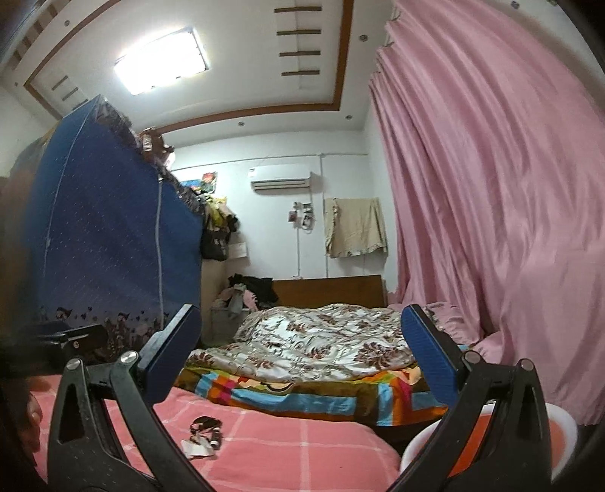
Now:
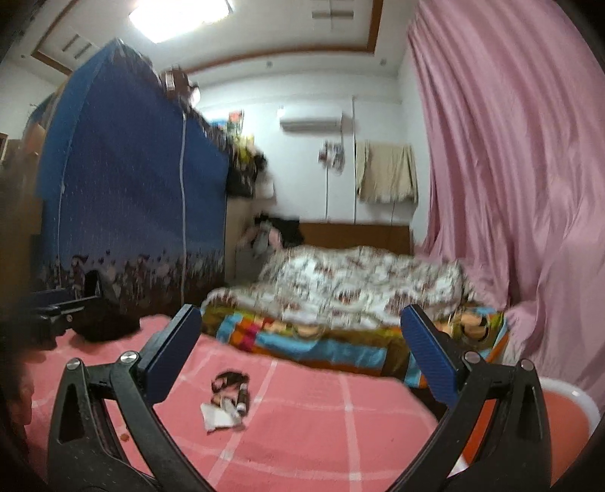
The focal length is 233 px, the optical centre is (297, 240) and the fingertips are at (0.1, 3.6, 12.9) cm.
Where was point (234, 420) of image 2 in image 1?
[208, 451]
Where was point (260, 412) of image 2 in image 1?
[230, 447]
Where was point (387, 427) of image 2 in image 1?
[338, 458]
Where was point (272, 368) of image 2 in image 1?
[242, 415]
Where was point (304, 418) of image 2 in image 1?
[266, 451]
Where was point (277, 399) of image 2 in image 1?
[245, 438]
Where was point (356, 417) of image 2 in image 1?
[310, 450]
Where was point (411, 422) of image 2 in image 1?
[364, 454]
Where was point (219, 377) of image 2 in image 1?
[196, 422]
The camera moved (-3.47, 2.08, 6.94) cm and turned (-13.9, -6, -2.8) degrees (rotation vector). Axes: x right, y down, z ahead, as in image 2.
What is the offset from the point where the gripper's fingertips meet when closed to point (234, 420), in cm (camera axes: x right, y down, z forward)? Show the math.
In image 1: (208, 451)
Lens distortion: too large to triangulate
Estimated depth ≈ 17.6 cm
Right of the camera ≈ -6.3 cm
Down from the camera ≈ 18.0 cm
Offset = (right, down, depth) − fingertips = (-6.3, 18.0, 17.6) − (0.1, 3.6, 12.9) = (-6.4, 14.4, 4.7) cm
Would closing now pinch that exact spot? no
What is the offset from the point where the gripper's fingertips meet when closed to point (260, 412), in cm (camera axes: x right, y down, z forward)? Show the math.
In image 1: (230, 447)
Lens distortion: too large to triangulate
Estimated depth ≈ 19.9 cm
Right of the camera ≈ -4.0 cm
Down from the camera ≈ 18.6 cm
Offset = (right, down, depth) − fingertips = (-4.0, 18.6, 19.9) − (0.1, 3.6, 12.9) = (-4.1, 15.0, 7.0) cm
Would closing now pinch that exact spot? no
